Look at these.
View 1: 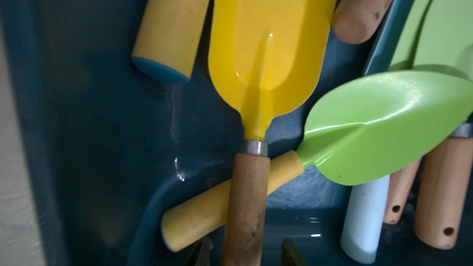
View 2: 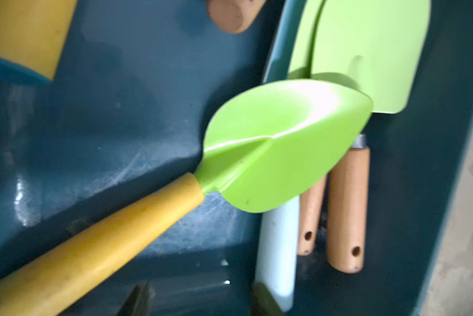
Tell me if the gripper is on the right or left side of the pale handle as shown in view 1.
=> Left.
